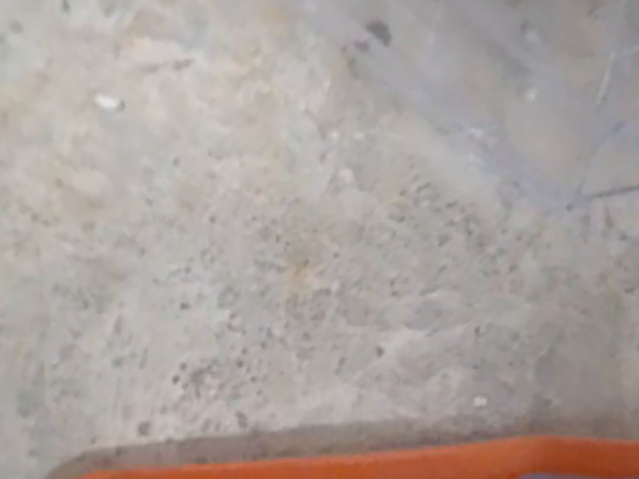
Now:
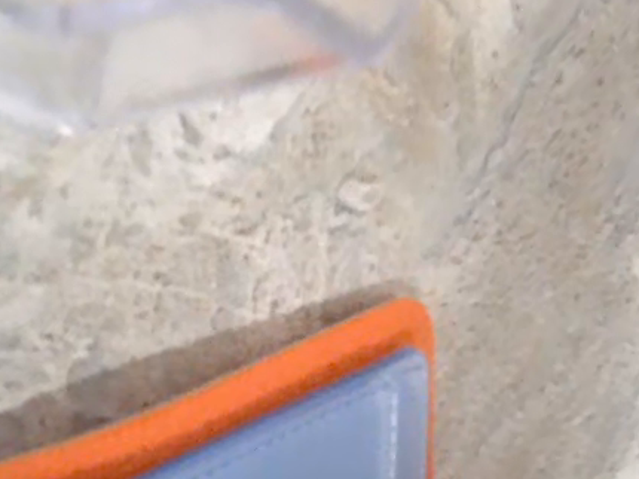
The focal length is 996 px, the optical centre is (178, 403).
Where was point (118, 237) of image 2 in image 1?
[568, 280]
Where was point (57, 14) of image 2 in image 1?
[570, 137]
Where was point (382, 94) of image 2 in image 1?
out of view
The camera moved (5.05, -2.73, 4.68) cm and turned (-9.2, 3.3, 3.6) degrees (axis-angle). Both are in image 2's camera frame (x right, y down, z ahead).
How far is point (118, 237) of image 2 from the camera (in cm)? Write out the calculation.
Match in image 1: (568, 280)
Lens distortion: small, but non-square pixels can throw off triangulation
Depth ≈ 9.0 cm
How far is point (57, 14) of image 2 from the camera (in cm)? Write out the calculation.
Match in image 1: (570, 137)
Lens distortion: small, but non-square pixels can throw off triangulation
Depth ≈ 8.1 cm
